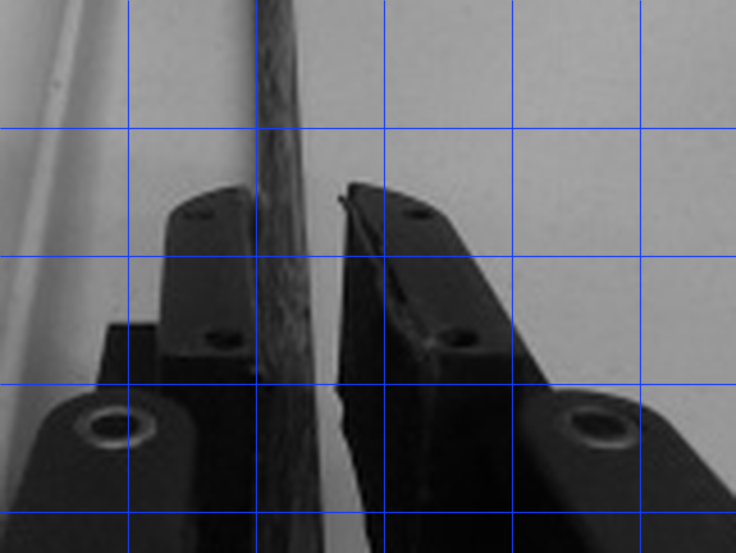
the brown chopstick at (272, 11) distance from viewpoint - 161 mm
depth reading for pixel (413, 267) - 88 mm
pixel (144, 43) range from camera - 153 mm
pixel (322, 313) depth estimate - 124 mm
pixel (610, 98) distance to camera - 185 mm
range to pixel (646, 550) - 60 mm
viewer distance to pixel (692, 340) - 155 mm
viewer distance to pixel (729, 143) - 188 mm
